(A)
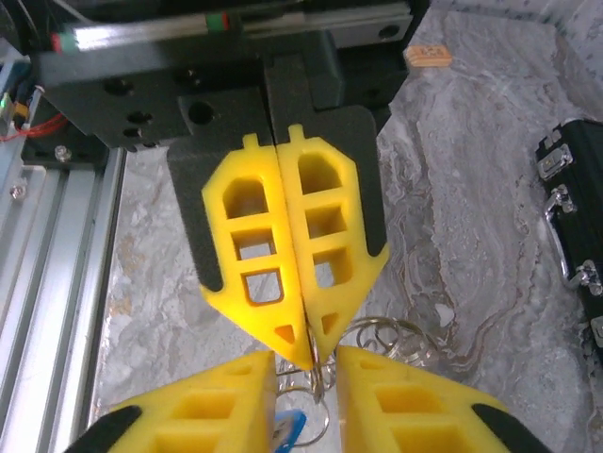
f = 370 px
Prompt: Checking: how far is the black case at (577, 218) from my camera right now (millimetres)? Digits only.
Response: 384

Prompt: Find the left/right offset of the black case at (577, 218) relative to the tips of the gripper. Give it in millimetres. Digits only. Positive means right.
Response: 290

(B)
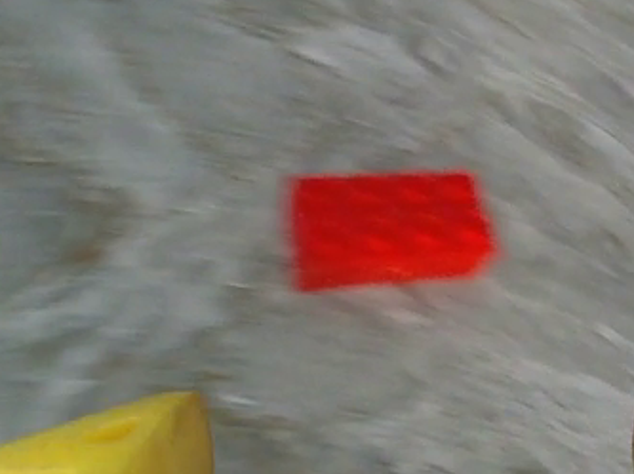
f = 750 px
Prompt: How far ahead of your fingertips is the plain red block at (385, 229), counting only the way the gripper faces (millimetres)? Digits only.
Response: 128

